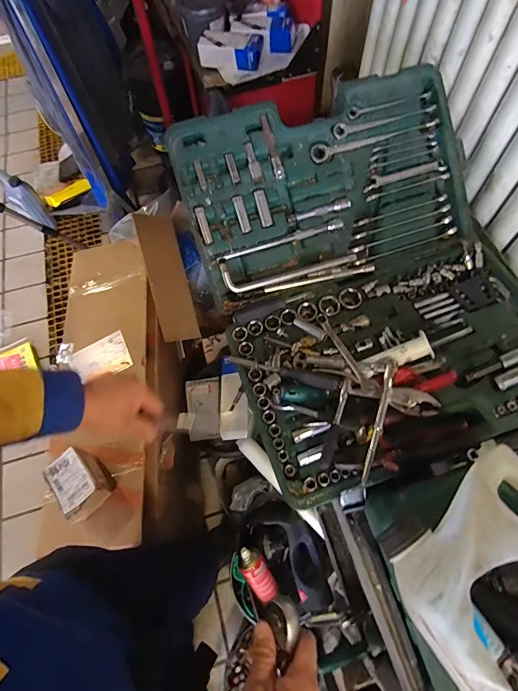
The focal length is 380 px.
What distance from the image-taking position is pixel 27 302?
1.88m

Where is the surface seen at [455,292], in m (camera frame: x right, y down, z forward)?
(0.366, -0.098, 0.702)

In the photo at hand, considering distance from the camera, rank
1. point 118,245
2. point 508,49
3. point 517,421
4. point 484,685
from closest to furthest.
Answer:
point 484,685
point 517,421
point 508,49
point 118,245

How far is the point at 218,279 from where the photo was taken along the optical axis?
2.322 feet

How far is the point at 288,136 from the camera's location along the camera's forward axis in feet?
2.25

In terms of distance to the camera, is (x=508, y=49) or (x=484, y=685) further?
(x=508, y=49)

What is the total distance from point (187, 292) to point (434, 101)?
801 millimetres

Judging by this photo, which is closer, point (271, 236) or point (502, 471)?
point (502, 471)

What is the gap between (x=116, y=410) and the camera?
19.94 inches

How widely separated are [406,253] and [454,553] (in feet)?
1.81

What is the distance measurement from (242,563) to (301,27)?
63.81 inches

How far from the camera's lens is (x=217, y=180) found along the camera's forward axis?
68.3 centimetres

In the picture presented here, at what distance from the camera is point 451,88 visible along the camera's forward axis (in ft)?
2.70

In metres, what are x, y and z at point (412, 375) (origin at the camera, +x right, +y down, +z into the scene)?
(0.248, 0.049, 0.610)

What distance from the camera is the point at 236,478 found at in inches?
49.25

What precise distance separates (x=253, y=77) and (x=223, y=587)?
1.68 m

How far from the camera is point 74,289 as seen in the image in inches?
45.84

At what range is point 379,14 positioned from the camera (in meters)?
0.99

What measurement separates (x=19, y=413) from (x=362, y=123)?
734 millimetres

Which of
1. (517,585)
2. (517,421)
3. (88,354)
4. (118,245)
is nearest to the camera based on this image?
(517,585)

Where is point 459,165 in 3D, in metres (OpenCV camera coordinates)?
(0.400, -0.358, 0.755)

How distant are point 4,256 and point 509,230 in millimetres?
2268

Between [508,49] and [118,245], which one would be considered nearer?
[508,49]
